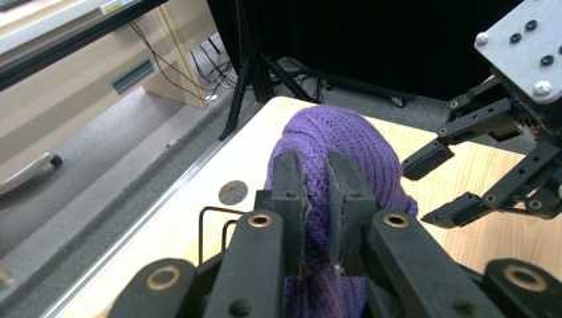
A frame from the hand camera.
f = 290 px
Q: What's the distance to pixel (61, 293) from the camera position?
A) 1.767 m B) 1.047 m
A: B
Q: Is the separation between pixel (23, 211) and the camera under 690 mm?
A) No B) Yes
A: A
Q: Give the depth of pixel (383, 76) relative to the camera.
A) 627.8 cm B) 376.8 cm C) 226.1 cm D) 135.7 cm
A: D
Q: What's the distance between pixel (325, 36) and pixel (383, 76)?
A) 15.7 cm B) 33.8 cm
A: B
